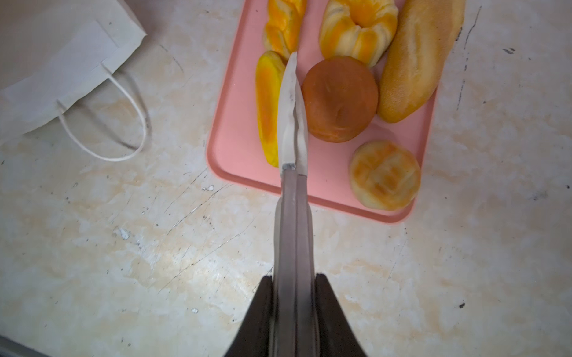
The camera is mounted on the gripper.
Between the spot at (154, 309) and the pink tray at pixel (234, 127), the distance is 233 mm.
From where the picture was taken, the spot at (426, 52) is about 220 mm away.
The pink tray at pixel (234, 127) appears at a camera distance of 264 mm.
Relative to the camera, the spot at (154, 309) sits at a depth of 259 mm.
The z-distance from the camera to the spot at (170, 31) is 270 mm.
